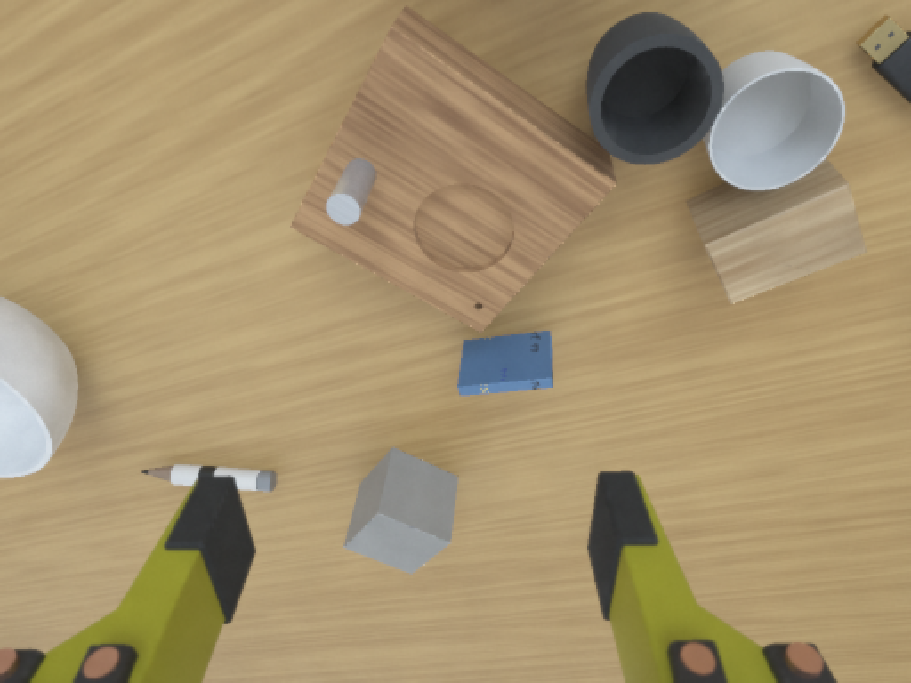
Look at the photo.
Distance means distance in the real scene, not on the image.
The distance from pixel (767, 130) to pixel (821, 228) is 5 centimetres.
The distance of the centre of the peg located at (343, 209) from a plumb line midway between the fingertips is 5 centimetres.
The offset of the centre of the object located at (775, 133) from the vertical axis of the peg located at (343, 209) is 17 centimetres.
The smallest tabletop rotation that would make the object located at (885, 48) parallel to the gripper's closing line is 34 deg.
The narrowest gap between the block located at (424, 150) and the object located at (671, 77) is 1 centimetre.
